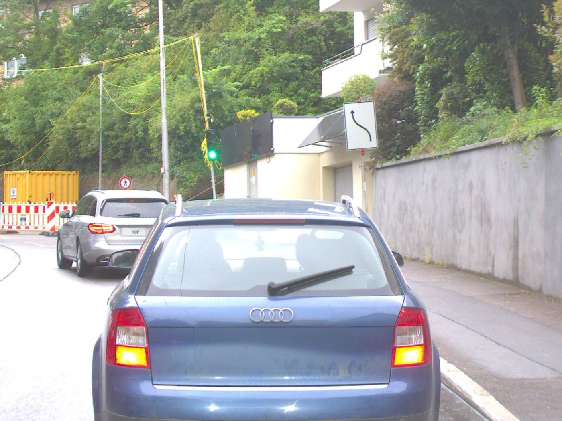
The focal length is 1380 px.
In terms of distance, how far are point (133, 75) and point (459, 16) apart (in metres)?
34.0

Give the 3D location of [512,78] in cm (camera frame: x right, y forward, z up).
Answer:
(383, 2267, 216)

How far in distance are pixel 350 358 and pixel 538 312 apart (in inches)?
356

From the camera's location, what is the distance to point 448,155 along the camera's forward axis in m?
22.2

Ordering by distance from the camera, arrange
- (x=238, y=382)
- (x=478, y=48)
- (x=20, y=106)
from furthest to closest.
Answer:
(x=20, y=106)
(x=478, y=48)
(x=238, y=382)

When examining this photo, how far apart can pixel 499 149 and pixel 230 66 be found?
28.7m

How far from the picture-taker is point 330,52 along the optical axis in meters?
49.9

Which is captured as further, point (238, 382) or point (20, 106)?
point (20, 106)

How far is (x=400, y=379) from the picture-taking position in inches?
239

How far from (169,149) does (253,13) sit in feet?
23.0

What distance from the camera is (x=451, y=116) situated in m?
25.2

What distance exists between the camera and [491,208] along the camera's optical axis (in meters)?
19.8

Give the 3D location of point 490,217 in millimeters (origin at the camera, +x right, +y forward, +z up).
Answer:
(3019, 19798, -104)

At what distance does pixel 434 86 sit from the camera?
25.9m

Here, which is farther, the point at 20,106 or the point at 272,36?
the point at 20,106

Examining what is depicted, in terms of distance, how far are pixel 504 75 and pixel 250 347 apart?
17342 millimetres

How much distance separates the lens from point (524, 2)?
862 inches

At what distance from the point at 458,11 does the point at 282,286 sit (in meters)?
16.6

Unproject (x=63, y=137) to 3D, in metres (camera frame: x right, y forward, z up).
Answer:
(-9.05, 57.24, 3.03)

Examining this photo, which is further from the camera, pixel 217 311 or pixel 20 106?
pixel 20 106

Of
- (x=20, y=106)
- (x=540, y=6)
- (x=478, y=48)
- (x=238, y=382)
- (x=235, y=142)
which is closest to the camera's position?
(x=238, y=382)

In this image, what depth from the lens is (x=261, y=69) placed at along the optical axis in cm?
4987

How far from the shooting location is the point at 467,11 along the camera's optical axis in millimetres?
21887
